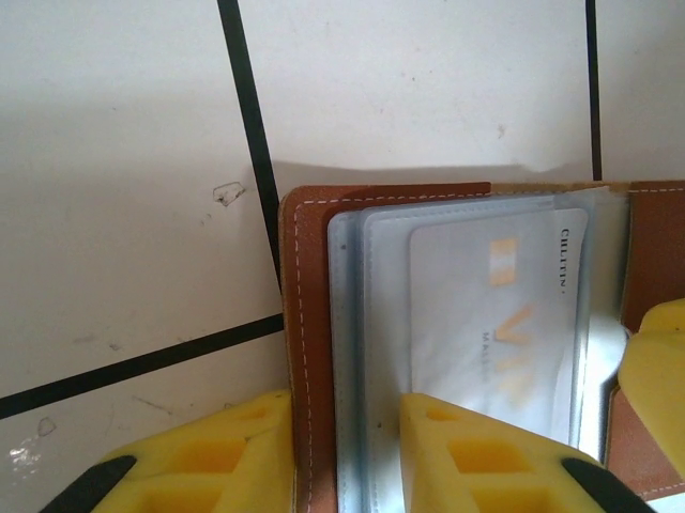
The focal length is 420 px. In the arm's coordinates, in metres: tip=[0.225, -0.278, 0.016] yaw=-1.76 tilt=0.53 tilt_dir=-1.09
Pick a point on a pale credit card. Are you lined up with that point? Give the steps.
Pale credit card: pixel (498, 309)
Where the gripper would land: (346, 412)
Gap right in the picture ≈ 0.039 m
Gap up in the picture ≈ 0.021 m
Picture right, in the arm's axes = (cos(yaw), sin(yaw)) = (cos(-1.76), sin(-1.76)) = (-0.188, -0.982)
Picture up, in the arm's axes = (-sin(yaw), cos(yaw)) = (0.982, -0.188)
Move = gap right × picture right + gap up × picture up = 0.039 × (-0.188, -0.982) + 0.021 × (0.982, -0.188) = (0.013, -0.042) m
Target = tip + move = (0.225, -0.278) + (0.013, -0.042) = (0.238, -0.320) m
Length of the move = √(0.013² + (-0.042)²) = 0.044 m
Lined up (within 0.02 m)? 0.044 ≥ 0.02, so no
